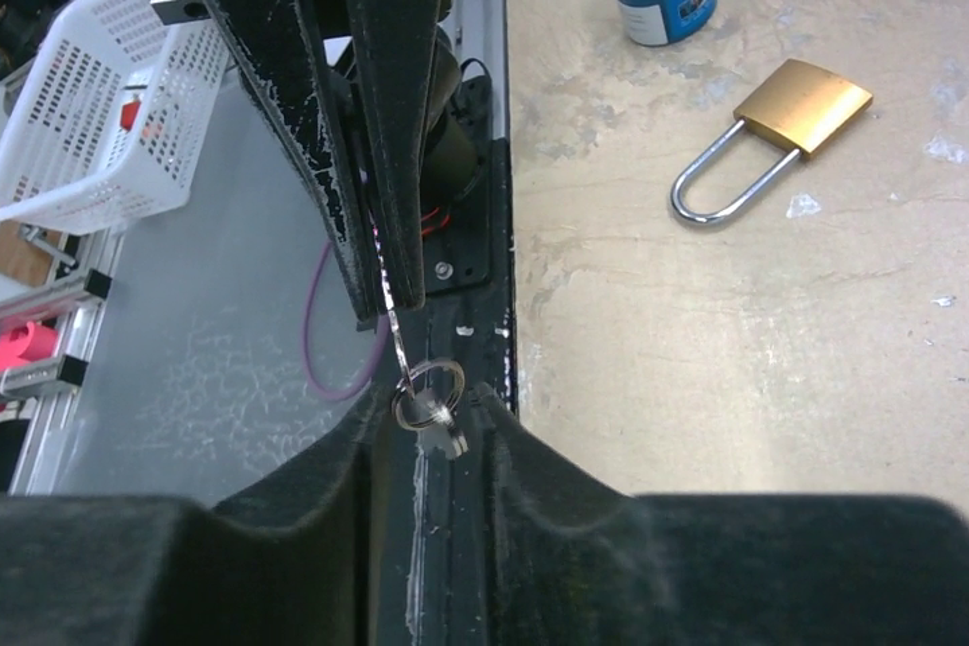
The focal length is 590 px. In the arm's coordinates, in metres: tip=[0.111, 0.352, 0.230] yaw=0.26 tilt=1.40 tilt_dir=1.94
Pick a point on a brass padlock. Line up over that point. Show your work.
Brass padlock: pixel (806, 101)
Where the gripper would land: (633, 517)
Offset right in the picture ≈ 0.139 m
Offset up in the picture ≈ 0.222 m
Picture right, in the arm's axes = (cos(yaw), sin(yaw)) = (cos(0.26), sin(0.26)) = (0.966, 0.257)
Picture up, in the arm's axes = (-sin(yaw), cos(yaw)) = (-0.257, 0.966)
Move = offset right × picture right + offset up × picture up = 0.139 × (0.966, 0.257) + 0.222 × (-0.257, 0.966) = (0.077, 0.250) m
Target = tip + move = (0.111, 0.352) + (0.077, 0.250) = (0.188, 0.602) m
Length of the move = √(0.077² + 0.250²) = 0.262 m
Lined up to begin with (within 0.02 m)? 0.262 ≥ 0.02, so no
